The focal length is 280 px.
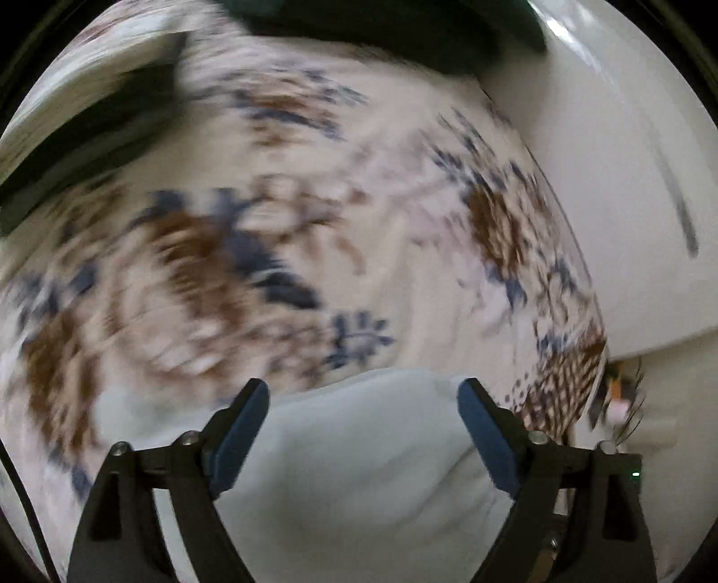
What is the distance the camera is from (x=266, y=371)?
0.193 metres

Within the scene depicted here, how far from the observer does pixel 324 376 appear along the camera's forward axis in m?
0.209

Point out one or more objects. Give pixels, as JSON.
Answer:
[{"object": "dark green cushion", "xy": [381, 26]}, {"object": "white wall", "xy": [629, 178]}, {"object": "pants", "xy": [359, 449]}, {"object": "floral sheet", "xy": [269, 224]}]

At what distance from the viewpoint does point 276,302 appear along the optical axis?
0.685 feet

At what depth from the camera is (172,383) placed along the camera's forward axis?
163mm

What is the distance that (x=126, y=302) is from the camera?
163 mm

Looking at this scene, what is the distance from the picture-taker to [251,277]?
0.204 meters
